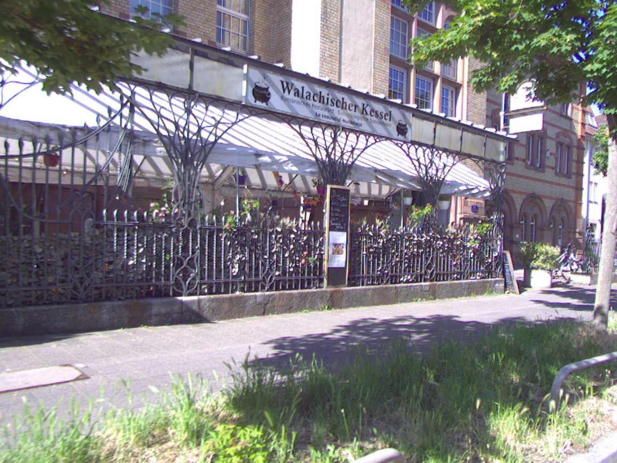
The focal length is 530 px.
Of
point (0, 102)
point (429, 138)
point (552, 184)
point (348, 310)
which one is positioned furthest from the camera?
point (552, 184)

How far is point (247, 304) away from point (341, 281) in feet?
6.64

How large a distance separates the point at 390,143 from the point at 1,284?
907 centimetres

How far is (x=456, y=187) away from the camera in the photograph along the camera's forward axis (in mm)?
11776

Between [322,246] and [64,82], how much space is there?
21.0 feet

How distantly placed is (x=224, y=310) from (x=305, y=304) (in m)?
1.58

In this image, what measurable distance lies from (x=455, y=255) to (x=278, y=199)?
4.35 metres

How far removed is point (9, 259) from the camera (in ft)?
18.9

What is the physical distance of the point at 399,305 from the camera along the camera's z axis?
9376mm

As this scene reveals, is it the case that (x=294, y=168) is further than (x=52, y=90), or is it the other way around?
(x=294, y=168)

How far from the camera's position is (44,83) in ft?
9.24

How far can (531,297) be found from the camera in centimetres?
1168

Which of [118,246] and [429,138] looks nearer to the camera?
[118,246]

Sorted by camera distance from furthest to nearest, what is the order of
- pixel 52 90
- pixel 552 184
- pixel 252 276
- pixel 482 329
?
pixel 552 184
pixel 252 276
pixel 482 329
pixel 52 90

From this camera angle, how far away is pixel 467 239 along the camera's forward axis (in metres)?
12.1

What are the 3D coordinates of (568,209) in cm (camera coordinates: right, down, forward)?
(1467, -118, 3062)

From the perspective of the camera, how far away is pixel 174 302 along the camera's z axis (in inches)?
272

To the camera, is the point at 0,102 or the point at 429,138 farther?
the point at 429,138

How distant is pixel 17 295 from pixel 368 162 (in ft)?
21.4

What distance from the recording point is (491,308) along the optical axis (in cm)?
964

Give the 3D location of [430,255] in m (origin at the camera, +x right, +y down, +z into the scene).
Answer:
(2.54, 0.50, 11.14)

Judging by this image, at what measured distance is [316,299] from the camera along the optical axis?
28.6ft

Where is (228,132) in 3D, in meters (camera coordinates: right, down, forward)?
(-1.26, -1.50, 8.32)
